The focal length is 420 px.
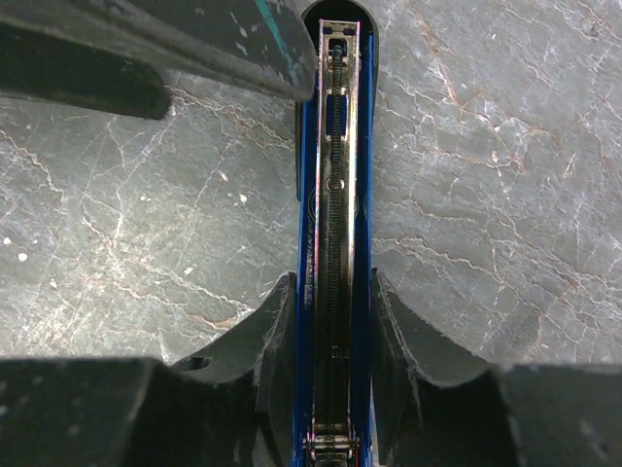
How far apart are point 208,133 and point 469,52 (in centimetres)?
10.9

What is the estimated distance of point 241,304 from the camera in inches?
6.10

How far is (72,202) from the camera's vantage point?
15.3cm

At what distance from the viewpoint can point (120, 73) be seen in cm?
14.3

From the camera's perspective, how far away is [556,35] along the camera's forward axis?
0.170m

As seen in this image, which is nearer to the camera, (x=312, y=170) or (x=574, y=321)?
(x=312, y=170)

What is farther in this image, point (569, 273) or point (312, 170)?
point (569, 273)

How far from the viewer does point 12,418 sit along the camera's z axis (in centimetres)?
3.3

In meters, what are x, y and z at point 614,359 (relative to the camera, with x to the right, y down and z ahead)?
(0.126, 0.052, 0.164)

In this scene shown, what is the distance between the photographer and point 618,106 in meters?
0.170

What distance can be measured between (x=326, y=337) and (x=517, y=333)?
0.282 feet

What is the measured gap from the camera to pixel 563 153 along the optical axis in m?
0.167

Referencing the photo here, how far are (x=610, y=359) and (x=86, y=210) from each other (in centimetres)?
21.2

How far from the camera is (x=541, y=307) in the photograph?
16.3 centimetres

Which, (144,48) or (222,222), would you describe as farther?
(222,222)

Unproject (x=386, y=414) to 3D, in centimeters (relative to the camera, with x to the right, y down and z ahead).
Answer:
(1.6, 3.7, 8.5)

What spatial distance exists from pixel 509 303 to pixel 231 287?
0.356ft

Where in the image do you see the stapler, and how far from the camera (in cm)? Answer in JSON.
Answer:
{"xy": [334, 175], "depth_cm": 13.3}
